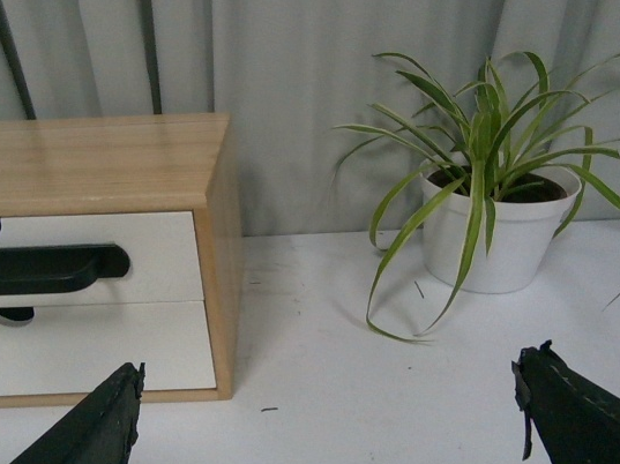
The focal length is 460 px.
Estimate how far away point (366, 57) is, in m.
0.588
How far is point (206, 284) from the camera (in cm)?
36.9
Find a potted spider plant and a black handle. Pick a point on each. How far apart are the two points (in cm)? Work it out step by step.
Potted spider plant: pixel (503, 192), depth ~ 58.0 cm
Black handle: pixel (31, 270), depth ~ 32.7 cm
Difference across the image ~ 47.6 cm
Depth difference = 58.0 - 32.7 = 25.3 cm
Distance = sqrt(difference across the image**2 + depth difference**2) = sqrt(47.6**2 + 25.3**2) = 53.9 cm
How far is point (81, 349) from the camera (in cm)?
40.6
